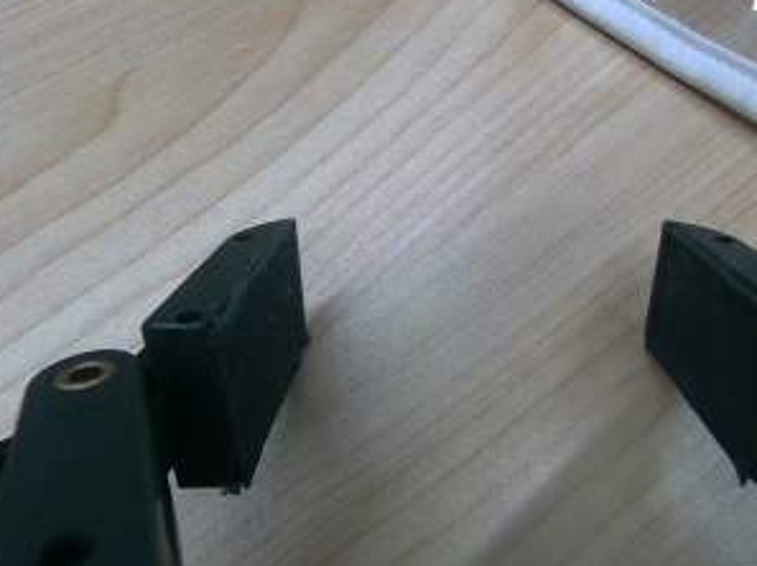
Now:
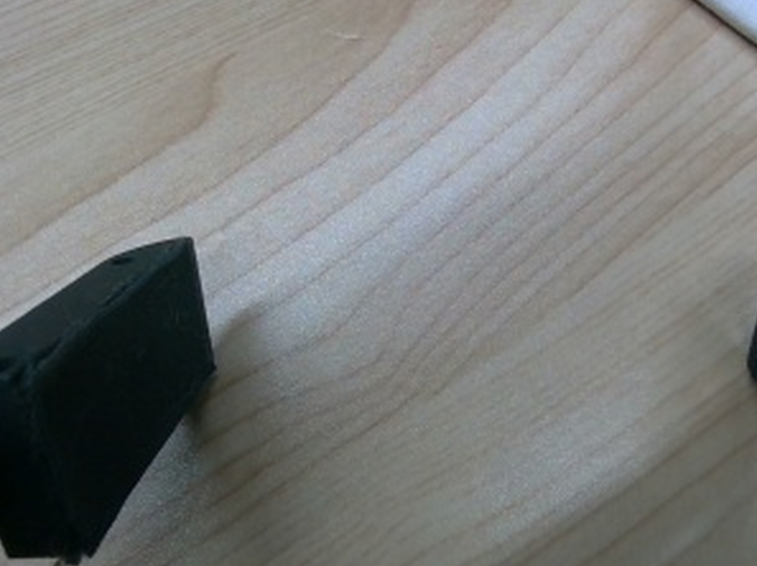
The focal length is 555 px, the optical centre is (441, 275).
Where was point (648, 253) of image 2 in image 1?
[507, 208]
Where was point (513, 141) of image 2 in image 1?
[387, 123]
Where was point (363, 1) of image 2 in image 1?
[253, 15]
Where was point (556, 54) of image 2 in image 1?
[426, 49]
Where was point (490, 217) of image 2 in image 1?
[367, 189]
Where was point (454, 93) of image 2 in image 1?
[335, 87]
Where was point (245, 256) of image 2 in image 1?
[147, 237]
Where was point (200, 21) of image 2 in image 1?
[105, 42]
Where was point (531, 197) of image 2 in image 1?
[403, 169]
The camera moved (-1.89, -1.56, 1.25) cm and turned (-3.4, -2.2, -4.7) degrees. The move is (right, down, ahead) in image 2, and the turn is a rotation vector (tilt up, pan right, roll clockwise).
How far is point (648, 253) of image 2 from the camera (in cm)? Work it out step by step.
Match in image 1: (507, 208)
Lens distortion: small
Corrected for the turn = (507, 208) rotated by (3.4, 2.2, 4.7) degrees = (536, 180)
Disparity in x = 536 − 648 = -112 px
Pixels from centre = 536 − 441 = 95 px
Depth = (focal length × move right − pixels from centre × move ahead) / disparity = (555 × (-1.89) − 95 × 1.25) / (-112) = (-1048.95 − 118.75) / (-112) = -1167.7 / (-112) = 10.4 cm
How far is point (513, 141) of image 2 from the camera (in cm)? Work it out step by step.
Match in image 1: (387, 123)
Lens distortion: small
Corrected for the turn = (387, 123) rotated by (3.4, 2.2, 4.7) degrees = (422, 84)
Disparity in x = 422 − 513 = -91 px
Pixels from centre = 422 − 441 = -19 px
Depth = (focal length × move right − pixels from centre × move ahead) / disparity = (555 × (-1.89) − (-19) × 1.25) / (-91) = (-1048.95 − (-23.75)) / (-91) = -1025.2 / (-91) = 11.3 cm
